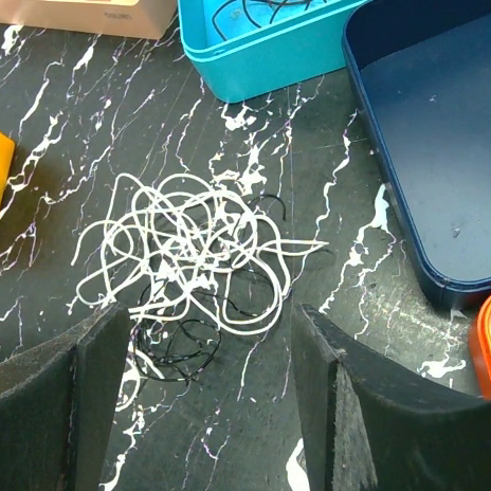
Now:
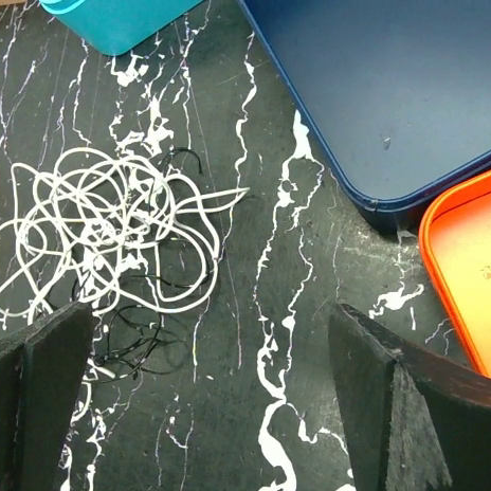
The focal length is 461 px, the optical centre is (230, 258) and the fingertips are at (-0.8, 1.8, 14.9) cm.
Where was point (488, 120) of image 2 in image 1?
out of view
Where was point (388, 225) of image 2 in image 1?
[446, 303]
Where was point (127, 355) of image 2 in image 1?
[180, 363]
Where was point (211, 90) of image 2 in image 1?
[308, 151]
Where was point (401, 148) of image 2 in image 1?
[468, 240]
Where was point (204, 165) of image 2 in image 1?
[288, 213]
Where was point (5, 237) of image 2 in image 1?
[93, 233]
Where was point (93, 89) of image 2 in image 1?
[202, 126]
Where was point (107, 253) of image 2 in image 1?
[186, 269]
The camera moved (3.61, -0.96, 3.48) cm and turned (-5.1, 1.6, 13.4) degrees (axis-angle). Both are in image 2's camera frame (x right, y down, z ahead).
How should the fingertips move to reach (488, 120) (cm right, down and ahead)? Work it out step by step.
In image 1: out of view, so can't triangulate
Depth by eye ≈ 22.0 cm
Right of the camera ≈ 12.5 cm
Down from the camera ≈ -6.7 cm
From the fingertips = (right, down, depth) - fingertips = (12.5, -6.7, 22.0) - (-0.8, 1.8, 14.9) = (13.3, -8.5, 7.1) cm
If I closed now, would that point be between the fingertips? no
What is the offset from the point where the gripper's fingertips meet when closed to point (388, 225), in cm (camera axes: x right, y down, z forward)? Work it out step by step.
In image 1: (446, 303)
Lens distortion: small
Without the rotation = (446, 303) rotated by (5.1, -1.6, -13.4) degrees = (430, 213)
Disparity in x = 430 - 388 = 42 px
Pixels from centre = 430 - 230 = 200 px
Depth = (focal length * move right - pixels from centre * move ahead) / disparity = (461 * 3.61 - 200 * 3.48) / 42 = (1664.21 - 696) / 42 = 968.21 / 42 = 23.1 cm
Right of the camera = (x - centre x) * depth / focal length = (388 - 230) * 23.1 / 461 = 7.9 cm
Down from the camera = (y - centre y) * depth / focal length = (225 - 258) * 23.1 / 461 = -1.7 cm
From the fingertips = (right, down, depth) - fingertips = (7.9, -1.7, 23.1) - (-0.8, 1.8, 14.9) = (8.7, -3.5, 8.2) cm
If I closed now, would that point be between the fingertips? no
